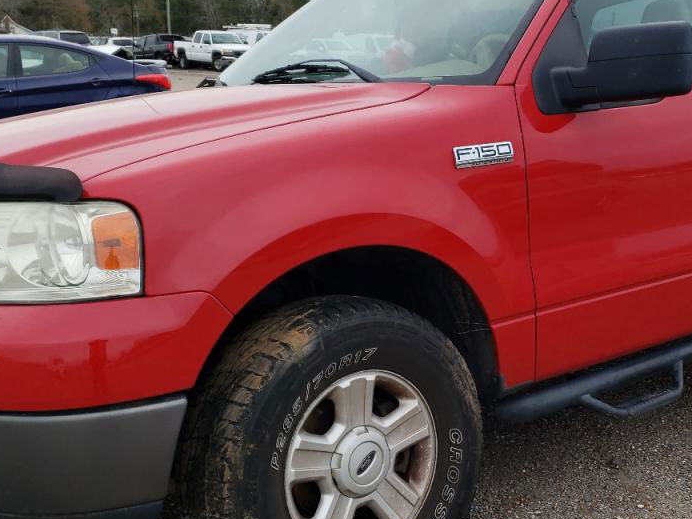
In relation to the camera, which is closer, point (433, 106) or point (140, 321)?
point (140, 321)

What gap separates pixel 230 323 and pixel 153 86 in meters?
9.32

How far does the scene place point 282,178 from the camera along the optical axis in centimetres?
226

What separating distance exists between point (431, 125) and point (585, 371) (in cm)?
114

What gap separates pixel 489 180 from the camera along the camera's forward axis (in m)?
2.56

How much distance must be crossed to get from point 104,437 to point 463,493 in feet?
3.41

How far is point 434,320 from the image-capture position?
9.04 feet

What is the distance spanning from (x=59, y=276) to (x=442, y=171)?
100cm

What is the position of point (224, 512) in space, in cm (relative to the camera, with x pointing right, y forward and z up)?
(-28, 219, -59)

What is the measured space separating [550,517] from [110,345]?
1652 mm

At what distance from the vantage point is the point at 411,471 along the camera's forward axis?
8.37ft

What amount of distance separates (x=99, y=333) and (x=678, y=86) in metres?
1.66

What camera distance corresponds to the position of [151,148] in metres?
2.27

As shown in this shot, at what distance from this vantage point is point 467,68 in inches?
110

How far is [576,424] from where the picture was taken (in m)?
3.75

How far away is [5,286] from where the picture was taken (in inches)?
82.6

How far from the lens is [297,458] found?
231 centimetres

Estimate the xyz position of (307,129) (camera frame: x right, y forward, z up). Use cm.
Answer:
(-9, 238, 32)

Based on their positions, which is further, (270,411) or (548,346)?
(548,346)

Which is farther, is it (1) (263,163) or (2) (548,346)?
(2) (548,346)

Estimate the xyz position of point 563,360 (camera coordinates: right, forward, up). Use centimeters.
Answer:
(67, 284, -31)
